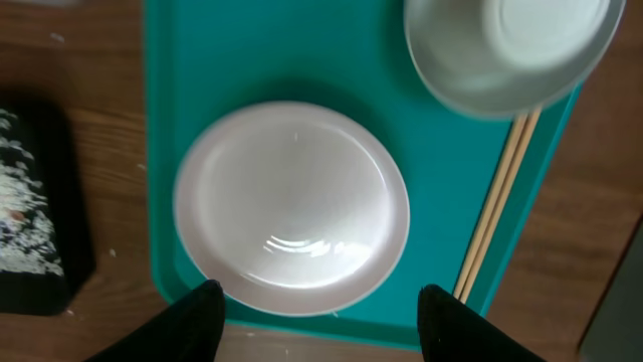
The teal tray near column 242, row 53 sits on which side of the fingers, left or right?

left

How far is the teal tray near column 242, row 53 in front of your fingers, counting only the direction they point, in m? Digits only.

0.185

